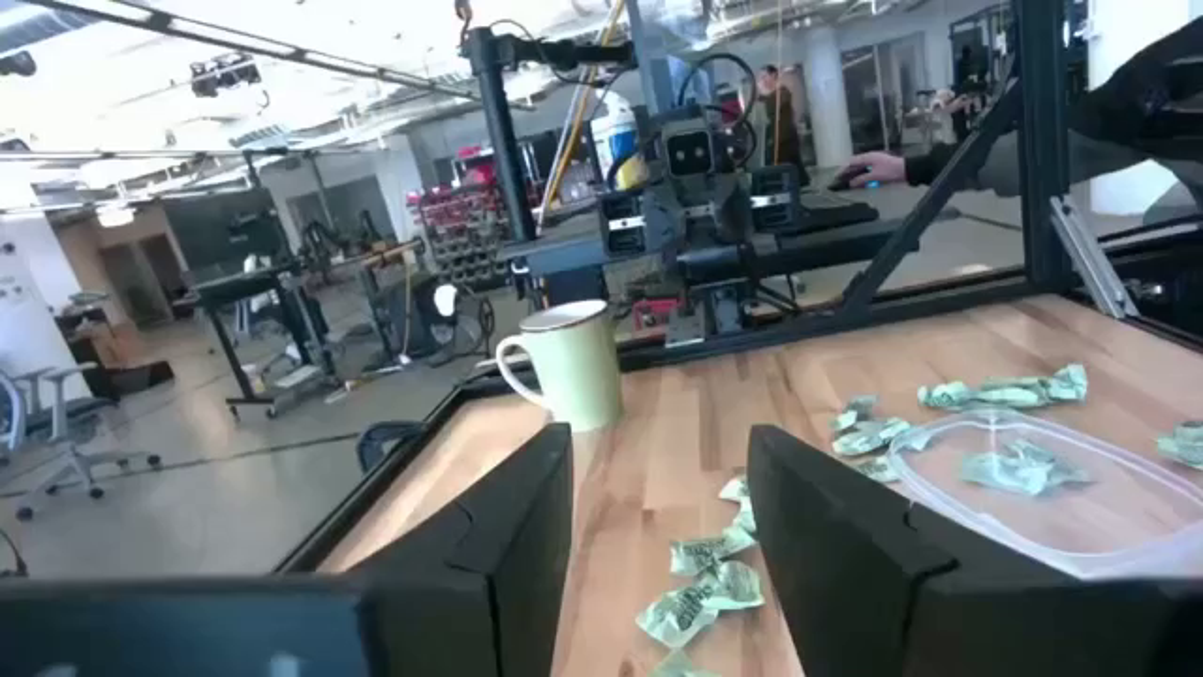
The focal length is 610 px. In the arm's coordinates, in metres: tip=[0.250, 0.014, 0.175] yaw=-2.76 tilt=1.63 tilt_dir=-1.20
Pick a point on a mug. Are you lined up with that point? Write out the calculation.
Mug: pixel (566, 339)
Where the gripper would land if lowered straight down: below the image
Gap right in the image ~ -0.061 m
Gap up in the image ~ 0.360 m
Image right, in the arm's axes = (cos(yaw), sin(yaw)) = (cos(-2.76), sin(-2.76)) = (-0.928, -0.372)
Image up, in the arm's axes = (-sin(yaw), cos(yaw)) = (0.372, -0.928)
Move = gap right * image right + gap up * image up = -0.061 * (-0.928, -0.372) + 0.360 * (0.372, -0.928) = (0.191, -0.311) m
New position = tip + move = (0.250, 0.014) + (0.191, -0.311) = (0.441, -0.297) m
Distance to move = sqrt(0.191**2 + (-0.311)**2) = 0.365 m
Lined up (within 0.02 m)? 0.365 >= 0.02, so no
